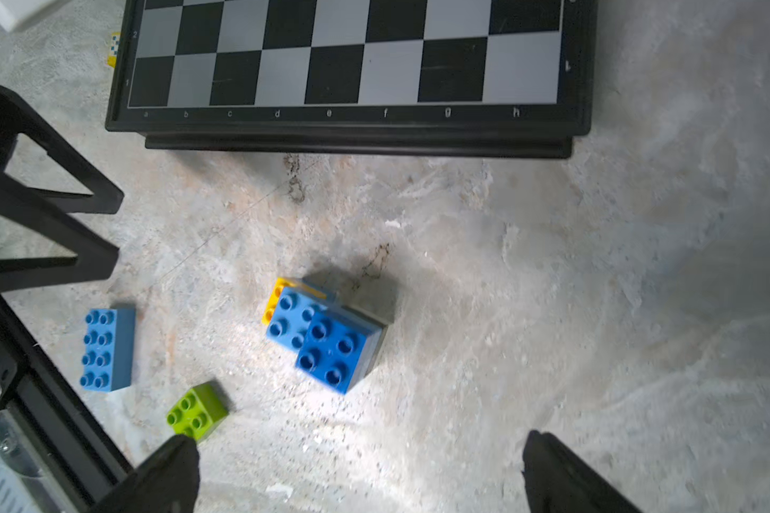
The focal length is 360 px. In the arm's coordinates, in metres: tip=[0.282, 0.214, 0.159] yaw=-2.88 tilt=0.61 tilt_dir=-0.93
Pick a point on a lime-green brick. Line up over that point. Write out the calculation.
Lime-green brick: at (195, 415)
Going straight down, the gripper lands at: (416, 349)
Offset right in the image ≈ -0.169 m
Offset up in the image ≈ -0.052 m
Image right, in the arm's axes = (cos(yaw), sin(yaw)) = (cos(-2.88), sin(-2.88)) = (-0.966, -0.259)
Image up, in the arm's axes = (-sin(yaw), cos(yaw)) = (0.259, -0.966)
Move = offset right * image right + offset up * image up = -0.169 * (-0.966, -0.259) + (-0.052) * (0.259, -0.966) = (0.150, 0.094) m
Target = tip + move = (0.282, 0.214) + (0.150, 0.094) = (0.432, 0.308) m
Distance to move = sqrt(0.150^2 + 0.094^2) = 0.177 m
Lined up already (within 0.02 m)? 0.177 >= 0.02, so no
